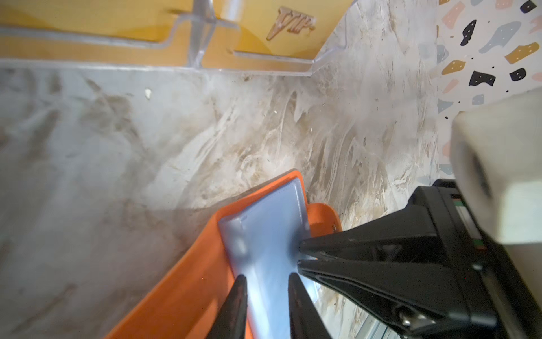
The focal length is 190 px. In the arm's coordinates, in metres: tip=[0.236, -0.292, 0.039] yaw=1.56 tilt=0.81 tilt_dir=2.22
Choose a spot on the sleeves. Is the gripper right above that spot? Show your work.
Sleeves: pixel (264, 229)
Where the gripper would land: (244, 273)
Error right in the image ≈ 0.015 m
Error up in the image ≈ 0.021 m
Image right, in the arm's axes = (cos(yaw), sin(yaw)) = (cos(1.56), sin(1.56)) = (0.011, 1.000)
Image up, in the arm's axes = (-sin(yaw), cos(yaw)) = (-1.000, 0.011)
Move = error right × image right + error up × image up = 0.015 × (0.011, 1.000) + 0.021 × (-1.000, 0.011) = (-0.021, 0.015) m
Goal = tip + move = (0.236, -0.292) + (-0.021, 0.015) = (0.215, -0.277) m
Distance to move = √((-0.021)² + 0.015²) = 0.026 m
Lined up (within 0.02 m)? 0.026 ≥ 0.02, so no
